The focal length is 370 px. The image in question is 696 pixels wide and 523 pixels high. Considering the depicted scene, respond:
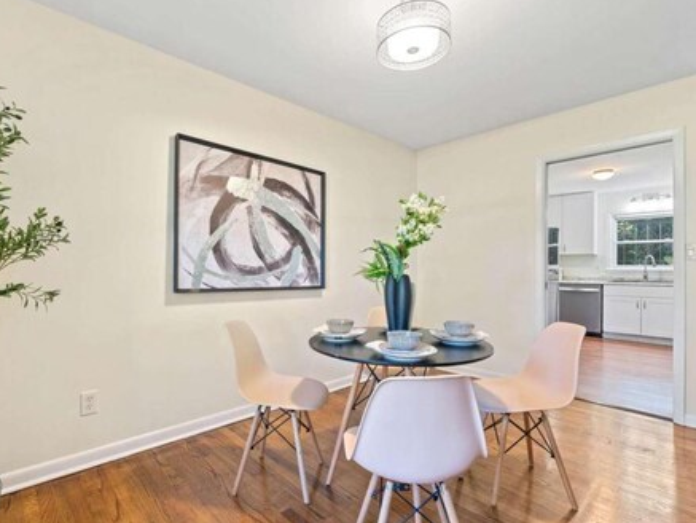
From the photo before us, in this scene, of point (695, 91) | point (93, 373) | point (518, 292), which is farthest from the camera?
point (518, 292)

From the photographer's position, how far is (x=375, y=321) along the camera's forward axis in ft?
9.15

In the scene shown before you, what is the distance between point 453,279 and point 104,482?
3.45 metres

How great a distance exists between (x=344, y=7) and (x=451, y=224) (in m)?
2.66

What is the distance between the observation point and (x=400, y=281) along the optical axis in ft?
6.56

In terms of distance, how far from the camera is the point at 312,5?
1911 millimetres

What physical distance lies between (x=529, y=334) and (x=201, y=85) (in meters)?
3.48

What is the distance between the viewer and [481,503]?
1869 mm

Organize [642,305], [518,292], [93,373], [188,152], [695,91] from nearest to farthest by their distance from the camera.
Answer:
[93,373] < [188,152] < [695,91] < [518,292] < [642,305]

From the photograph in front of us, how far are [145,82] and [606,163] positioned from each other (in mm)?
5286

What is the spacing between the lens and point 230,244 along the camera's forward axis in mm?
2573

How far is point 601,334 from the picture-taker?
6.22 meters

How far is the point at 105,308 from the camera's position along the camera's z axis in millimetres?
2022

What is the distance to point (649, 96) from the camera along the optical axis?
9.90 ft

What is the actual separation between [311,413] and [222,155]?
6.64 ft

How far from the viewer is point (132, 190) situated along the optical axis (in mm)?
2129

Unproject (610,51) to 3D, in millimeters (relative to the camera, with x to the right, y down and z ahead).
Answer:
(1633, -1327, 2475)

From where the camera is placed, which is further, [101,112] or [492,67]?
[492,67]

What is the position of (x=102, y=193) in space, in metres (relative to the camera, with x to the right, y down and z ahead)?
(-1.42, -0.39, 2.00)

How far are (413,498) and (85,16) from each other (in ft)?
9.91

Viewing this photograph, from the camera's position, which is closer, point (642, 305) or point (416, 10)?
point (416, 10)

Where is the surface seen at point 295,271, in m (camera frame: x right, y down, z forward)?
(-0.46, 0.08, 3.03)

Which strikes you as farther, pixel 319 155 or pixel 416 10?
pixel 319 155
